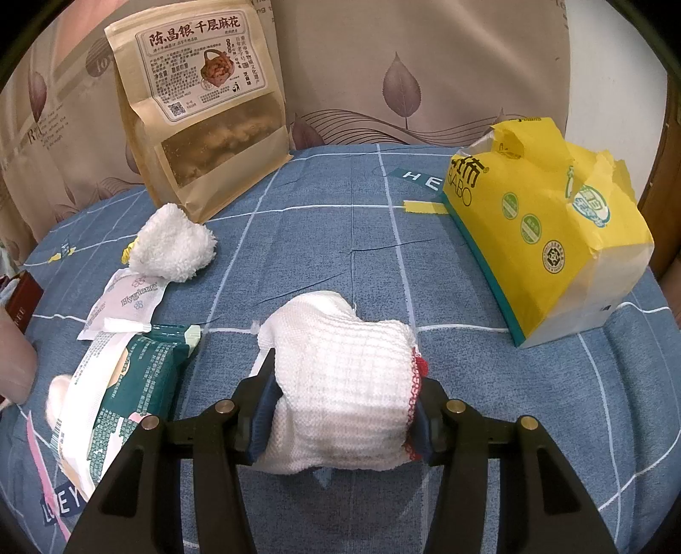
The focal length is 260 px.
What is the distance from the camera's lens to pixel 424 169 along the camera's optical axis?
258 mm

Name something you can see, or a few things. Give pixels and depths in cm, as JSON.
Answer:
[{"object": "brown snack bag", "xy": [200, 107], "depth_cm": 17.3}, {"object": "green wipes packet", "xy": [128, 384], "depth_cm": 9.4}, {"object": "yellow tissue pack", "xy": [549, 239], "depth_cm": 9.3}, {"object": "white sachet", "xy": [124, 303], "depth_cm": 14.7}, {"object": "white fluffy sock", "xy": [175, 247], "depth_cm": 15.5}]

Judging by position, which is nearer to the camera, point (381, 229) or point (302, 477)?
point (302, 477)

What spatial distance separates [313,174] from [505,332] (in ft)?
0.781

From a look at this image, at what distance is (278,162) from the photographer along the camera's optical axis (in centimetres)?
29.4

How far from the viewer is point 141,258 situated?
0.467 feet

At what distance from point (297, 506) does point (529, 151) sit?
0.754ft

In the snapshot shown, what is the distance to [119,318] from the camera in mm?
141

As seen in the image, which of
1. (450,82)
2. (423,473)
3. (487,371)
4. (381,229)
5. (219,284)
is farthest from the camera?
(450,82)

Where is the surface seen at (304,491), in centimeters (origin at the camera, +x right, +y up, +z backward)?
(-1.5, -8.7, -8.8)

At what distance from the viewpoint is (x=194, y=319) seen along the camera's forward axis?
0.495 feet

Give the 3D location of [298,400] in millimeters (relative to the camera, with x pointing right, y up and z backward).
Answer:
(-15, -39, -85)

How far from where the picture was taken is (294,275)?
0.169 meters

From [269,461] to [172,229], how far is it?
0.518 ft

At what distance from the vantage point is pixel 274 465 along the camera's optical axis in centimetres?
8.0

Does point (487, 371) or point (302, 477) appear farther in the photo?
point (487, 371)

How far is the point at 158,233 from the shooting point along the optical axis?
145mm

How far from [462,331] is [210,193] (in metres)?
0.242
